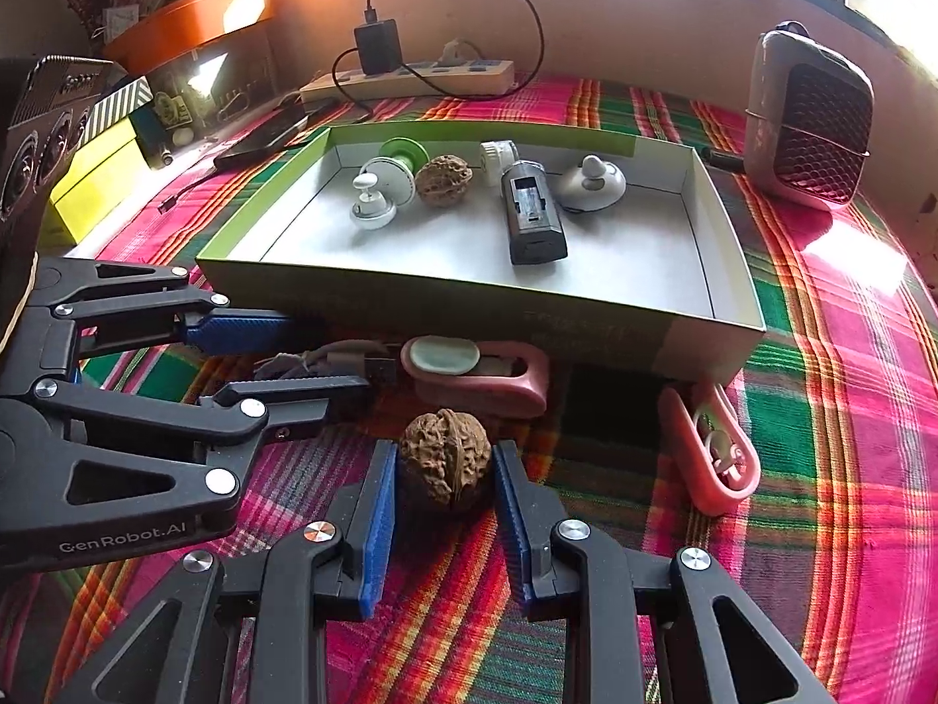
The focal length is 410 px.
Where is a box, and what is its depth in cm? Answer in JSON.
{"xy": [651, 291], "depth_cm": 16.8}
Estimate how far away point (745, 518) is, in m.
0.102
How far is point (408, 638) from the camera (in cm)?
9.8
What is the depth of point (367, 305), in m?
0.156
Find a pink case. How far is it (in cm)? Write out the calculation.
Pixel: (478, 395)
Edge pixels: (407, 372), (548, 382)
Size in the image = √((548 − 407)² + (382 − 372)²) = 141 px
Real size ≈ 4.6 cm
Distance = focal length × real size ÷ size in the image = 410 × 4.6 ÷ 141 = 13.4 cm
